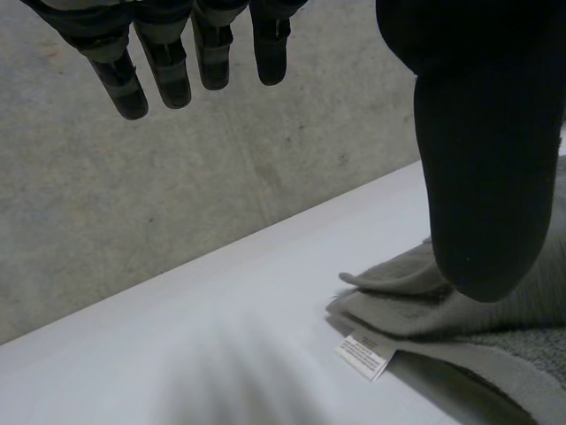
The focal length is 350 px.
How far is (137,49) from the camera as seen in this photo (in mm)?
570

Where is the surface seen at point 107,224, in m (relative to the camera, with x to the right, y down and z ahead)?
(-0.290, 0.015, 0.568)

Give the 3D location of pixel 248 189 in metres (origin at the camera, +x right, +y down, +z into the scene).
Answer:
(-0.067, -0.050, 0.666)

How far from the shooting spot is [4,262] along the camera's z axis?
51.4 cm

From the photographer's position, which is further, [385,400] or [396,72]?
[396,72]

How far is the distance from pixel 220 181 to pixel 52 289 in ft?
1.05

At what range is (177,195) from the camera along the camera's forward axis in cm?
61.2

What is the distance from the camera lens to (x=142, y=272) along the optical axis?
0.59 m

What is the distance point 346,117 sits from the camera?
74.9cm

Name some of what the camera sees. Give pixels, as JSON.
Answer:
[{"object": "small white label", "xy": [364, 354]}]

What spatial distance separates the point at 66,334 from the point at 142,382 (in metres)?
0.21

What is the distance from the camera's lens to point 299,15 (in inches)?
27.17

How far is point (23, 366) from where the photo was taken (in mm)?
465

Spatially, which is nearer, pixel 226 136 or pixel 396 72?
pixel 226 136

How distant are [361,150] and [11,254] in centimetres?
66.1

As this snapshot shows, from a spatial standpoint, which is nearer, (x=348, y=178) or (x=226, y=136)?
(x=226, y=136)

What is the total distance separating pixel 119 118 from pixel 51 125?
0.10m

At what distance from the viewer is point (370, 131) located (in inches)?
30.47
